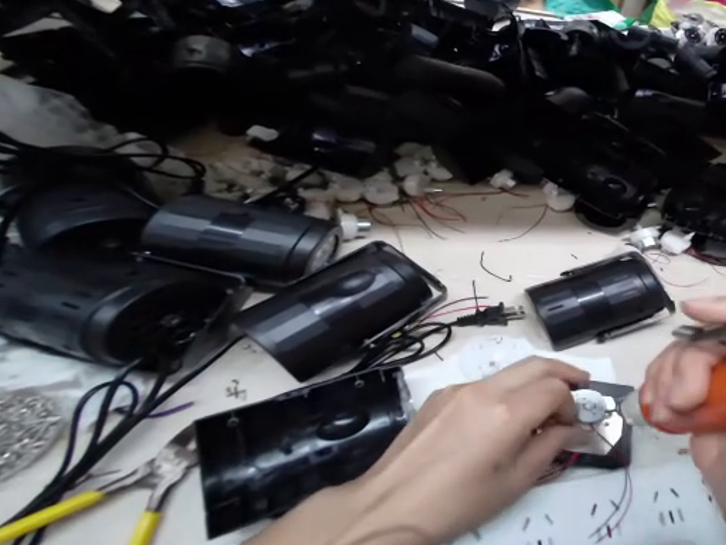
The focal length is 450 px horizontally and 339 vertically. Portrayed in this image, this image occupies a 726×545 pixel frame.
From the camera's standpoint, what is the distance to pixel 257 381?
416 millimetres

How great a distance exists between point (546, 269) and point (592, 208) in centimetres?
9.9

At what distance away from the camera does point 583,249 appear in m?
0.432

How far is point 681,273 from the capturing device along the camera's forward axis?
1.292 feet

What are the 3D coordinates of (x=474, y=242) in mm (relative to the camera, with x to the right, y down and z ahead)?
(100, -35, 462)

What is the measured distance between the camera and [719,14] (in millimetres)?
885

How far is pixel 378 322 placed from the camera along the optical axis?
36.9cm

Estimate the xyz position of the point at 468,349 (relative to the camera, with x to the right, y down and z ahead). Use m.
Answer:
(0.081, 0.087, 0.395)

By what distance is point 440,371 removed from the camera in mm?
389

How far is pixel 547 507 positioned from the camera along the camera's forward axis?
0.291m

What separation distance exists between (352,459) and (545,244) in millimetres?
268

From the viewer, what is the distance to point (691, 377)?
0.149m

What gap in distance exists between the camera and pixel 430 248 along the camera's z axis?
0.468 m

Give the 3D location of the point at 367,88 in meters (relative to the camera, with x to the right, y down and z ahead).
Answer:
(-0.005, -0.257, 0.503)
